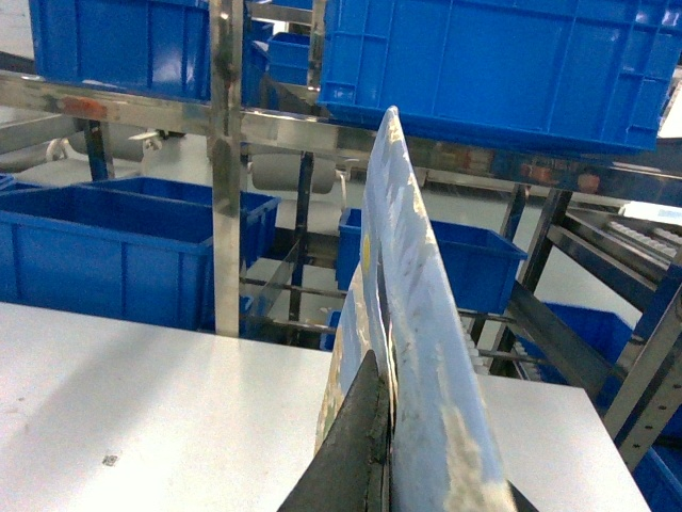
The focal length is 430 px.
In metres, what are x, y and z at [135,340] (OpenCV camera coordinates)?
(-0.324, 0.117, 0.642)

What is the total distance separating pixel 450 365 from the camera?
0.228 feet

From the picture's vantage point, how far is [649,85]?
0.49 metres

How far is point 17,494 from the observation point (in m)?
0.43

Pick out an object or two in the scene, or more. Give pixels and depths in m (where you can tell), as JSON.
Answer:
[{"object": "glossy pale-blue gift bag", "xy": [420, 319]}, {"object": "table", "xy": [159, 405], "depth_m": 0.548}]

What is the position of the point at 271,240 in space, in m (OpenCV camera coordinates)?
(-0.244, -0.073, 1.325)

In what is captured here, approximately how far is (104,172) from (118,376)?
0.97 metres

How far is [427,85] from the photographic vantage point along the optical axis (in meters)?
0.49

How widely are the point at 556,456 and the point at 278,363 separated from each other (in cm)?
40.3

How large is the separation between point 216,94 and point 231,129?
0.141 feet

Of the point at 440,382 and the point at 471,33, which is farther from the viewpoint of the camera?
the point at 471,33

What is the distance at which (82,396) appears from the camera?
1.791 ft

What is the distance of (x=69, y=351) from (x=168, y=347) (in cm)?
13.6

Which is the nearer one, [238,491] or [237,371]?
[238,491]

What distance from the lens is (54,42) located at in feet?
2.56

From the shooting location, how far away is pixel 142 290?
2.401ft

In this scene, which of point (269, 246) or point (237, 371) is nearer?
point (237, 371)

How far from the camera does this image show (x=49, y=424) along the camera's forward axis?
0.51 m
